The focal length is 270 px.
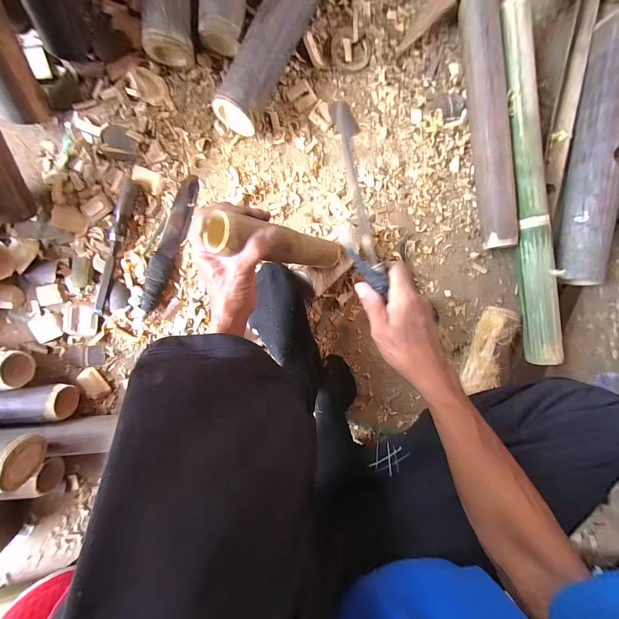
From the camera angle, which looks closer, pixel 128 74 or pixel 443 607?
pixel 443 607

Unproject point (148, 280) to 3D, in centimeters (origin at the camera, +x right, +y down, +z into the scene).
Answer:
(-28.5, -5.2, 47.3)

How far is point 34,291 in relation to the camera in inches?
18.46

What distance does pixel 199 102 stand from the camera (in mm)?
477

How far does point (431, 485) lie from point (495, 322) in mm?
320

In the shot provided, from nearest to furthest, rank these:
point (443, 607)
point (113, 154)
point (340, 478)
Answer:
point (443, 607), point (340, 478), point (113, 154)

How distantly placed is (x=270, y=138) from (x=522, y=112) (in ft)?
1.495

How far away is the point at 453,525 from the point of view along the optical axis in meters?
0.329

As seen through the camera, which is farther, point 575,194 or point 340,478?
point 575,194

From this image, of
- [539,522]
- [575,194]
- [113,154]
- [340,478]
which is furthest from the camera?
[575,194]

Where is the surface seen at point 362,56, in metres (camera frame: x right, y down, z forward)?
(0.097, -0.466, 0.494)

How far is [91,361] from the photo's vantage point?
1.617ft

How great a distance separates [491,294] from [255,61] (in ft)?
1.970

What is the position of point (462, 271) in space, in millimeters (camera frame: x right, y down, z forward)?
(316, -79, 551)

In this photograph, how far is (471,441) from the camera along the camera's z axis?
0.288m

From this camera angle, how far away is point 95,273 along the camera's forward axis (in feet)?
1.567

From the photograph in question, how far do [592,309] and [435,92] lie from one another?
56.2cm

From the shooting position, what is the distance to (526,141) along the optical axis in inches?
18.94

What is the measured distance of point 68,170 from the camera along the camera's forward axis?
1.510 ft

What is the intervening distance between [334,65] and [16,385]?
786mm

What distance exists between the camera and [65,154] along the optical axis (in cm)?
45.8

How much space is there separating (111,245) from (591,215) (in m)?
0.867

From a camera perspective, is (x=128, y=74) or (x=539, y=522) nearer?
(x=539, y=522)
